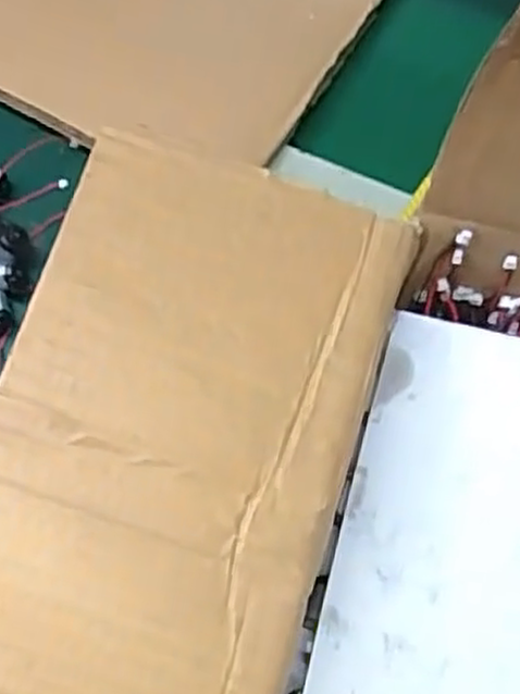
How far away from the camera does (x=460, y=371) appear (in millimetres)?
339

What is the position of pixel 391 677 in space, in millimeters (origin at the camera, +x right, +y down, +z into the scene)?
(50, 124, 288)

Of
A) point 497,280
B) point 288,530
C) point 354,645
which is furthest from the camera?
point 497,280

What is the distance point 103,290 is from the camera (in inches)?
10.61

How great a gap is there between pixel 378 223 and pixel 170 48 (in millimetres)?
296

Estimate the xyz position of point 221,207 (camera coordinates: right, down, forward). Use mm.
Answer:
(-15, -48, 295)

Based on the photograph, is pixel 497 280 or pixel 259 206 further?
pixel 497 280

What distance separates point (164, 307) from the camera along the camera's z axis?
0.897 ft

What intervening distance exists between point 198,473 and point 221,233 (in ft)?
0.292

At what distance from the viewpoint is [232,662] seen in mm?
232

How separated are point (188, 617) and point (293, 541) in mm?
42

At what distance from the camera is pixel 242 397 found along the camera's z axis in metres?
0.265

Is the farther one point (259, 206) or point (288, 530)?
point (259, 206)

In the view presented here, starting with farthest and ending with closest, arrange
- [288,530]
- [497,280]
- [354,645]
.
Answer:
[497,280] → [354,645] → [288,530]

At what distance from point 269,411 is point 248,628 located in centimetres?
7.2

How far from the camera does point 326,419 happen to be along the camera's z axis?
0.272 metres

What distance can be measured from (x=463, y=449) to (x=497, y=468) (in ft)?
0.048

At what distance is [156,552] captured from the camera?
23.7 cm

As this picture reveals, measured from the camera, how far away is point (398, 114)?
632 mm

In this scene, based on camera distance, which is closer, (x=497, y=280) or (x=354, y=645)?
(x=354, y=645)

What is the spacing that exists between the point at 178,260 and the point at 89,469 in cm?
8.2

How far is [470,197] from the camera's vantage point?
30.5 cm

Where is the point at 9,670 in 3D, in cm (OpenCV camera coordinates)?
(-7.4, 9.6, 21.3)
